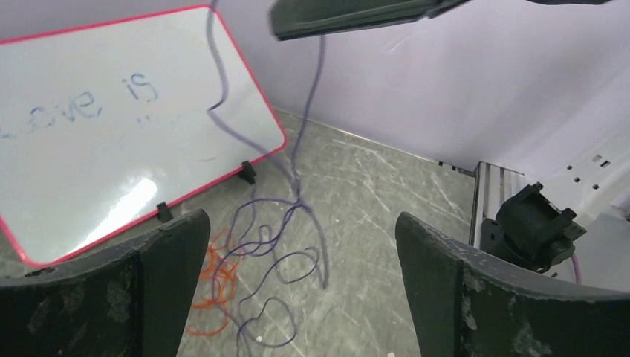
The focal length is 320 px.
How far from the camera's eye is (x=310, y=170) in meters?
0.624

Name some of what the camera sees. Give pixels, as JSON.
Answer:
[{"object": "purple cable", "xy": [299, 191]}]

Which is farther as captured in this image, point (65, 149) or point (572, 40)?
point (572, 40)

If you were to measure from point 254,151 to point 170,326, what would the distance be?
47.4 cm

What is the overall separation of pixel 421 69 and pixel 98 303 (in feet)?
2.234

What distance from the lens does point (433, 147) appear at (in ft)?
2.406

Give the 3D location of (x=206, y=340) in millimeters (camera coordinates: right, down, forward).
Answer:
(-125, 186, 371)

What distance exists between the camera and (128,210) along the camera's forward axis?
1.499 feet

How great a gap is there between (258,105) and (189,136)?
0.140 m

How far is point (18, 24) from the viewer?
0.462 meters

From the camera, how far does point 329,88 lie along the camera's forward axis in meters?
0.756

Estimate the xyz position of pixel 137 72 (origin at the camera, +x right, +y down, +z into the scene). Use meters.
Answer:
(-0.278, -0.170, 0.501)

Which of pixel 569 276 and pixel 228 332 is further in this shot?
pixel 569 276

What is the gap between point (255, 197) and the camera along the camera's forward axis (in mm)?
554

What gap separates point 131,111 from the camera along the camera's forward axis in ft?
1.594

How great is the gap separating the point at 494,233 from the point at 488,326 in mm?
534

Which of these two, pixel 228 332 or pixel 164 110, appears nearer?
pixel 228 332

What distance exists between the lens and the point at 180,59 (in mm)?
538
